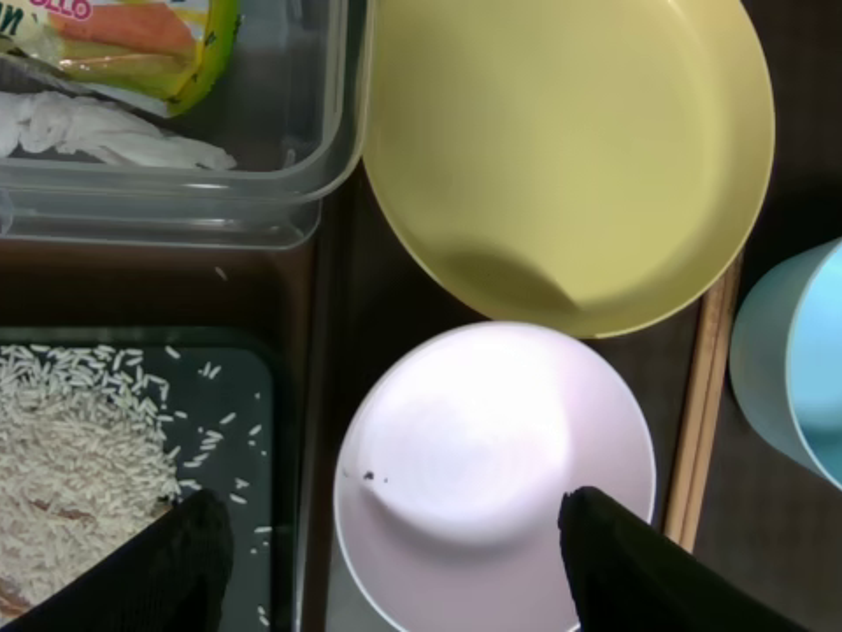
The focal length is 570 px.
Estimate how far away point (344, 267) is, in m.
0.237
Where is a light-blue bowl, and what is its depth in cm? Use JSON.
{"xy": [841, 327], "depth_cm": 27.6}
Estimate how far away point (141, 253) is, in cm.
22.4
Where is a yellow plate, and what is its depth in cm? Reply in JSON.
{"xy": [569, 148], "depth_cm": 25.3}
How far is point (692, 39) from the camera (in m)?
0.248
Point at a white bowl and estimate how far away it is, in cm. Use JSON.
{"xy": [499, 422], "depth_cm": 24.3}
